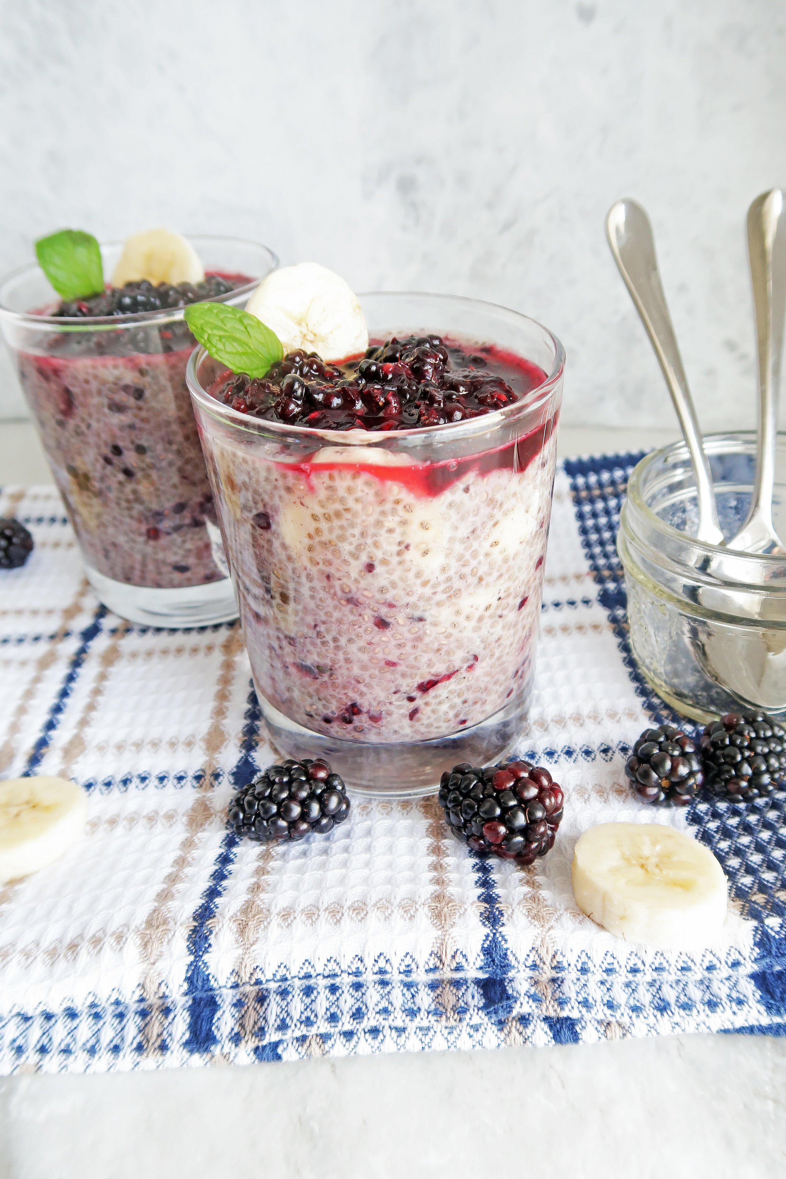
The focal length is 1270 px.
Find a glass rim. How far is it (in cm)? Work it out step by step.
Pixel: (406, 433)
Opposite edges: (207, 412), (561, 373)
Size in the image = √((561 - 207)² + (412 - 373)²) = 356 px
Physical size ≈ 7.2 cm
Depth = focal length · physical size / size in the image = 1270 · 7.2 / 356 = 25.7 cm
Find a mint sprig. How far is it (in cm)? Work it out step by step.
Pixel: (235, 337)
Opposite edges: (185, 309), (276, 362)
Size in the image = √((276 - 185)² + (362 - 309)²) = 105 px
Physical size ≈ 2.3 cm
Depth = focal length · physical size / size in the image = 1270 · 2.3 / 105 = 27.8 cm
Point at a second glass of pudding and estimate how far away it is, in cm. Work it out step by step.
Pixel: (393, 559)
Opposite edges: (361, 789), (431, 297)
Size in the image = √((431 - 361)² + (789 - 297)²) = 497 px
Physical size ≈ 10.8 cm
Depth = focal length · physical size / size in the image = 1270 · 10.8 / 497 = 27.6 cm
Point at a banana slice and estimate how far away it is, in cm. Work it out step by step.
Pixel: (650, 884)
Opposite edges: (574, 854), (725, 915)
Size in the image = √((725 - 574)² + (915 - 854)²) = 163 px
Physical size ≈ 3.4 cm
Depth = focal length · physical size / size in the image = 1270 · 3.4 / 163 = 26.5 cm
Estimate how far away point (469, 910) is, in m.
0.27
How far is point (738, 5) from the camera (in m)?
0.39
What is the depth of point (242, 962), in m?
0.26
